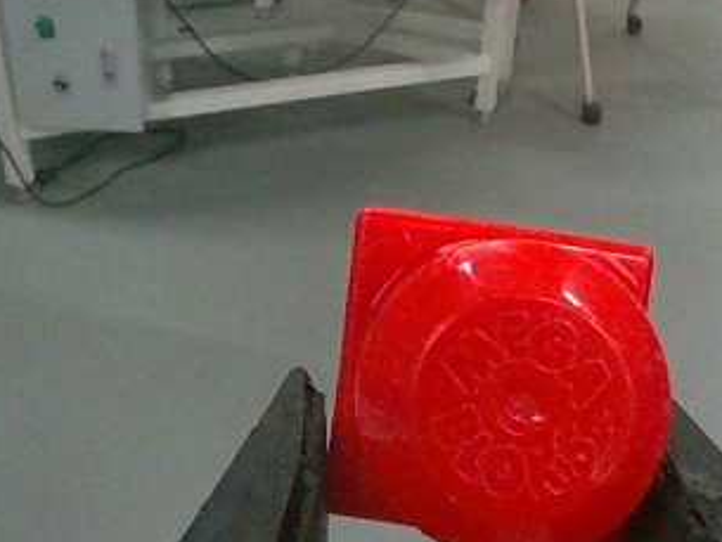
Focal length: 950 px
* **the red block at (505,386) depth estimate (centimeters):** 8.0
* **the point at (540,476) distance from lens (centimeters):** 8.0
* **the point at (245,450) range from camera (centimeters):** 8.6
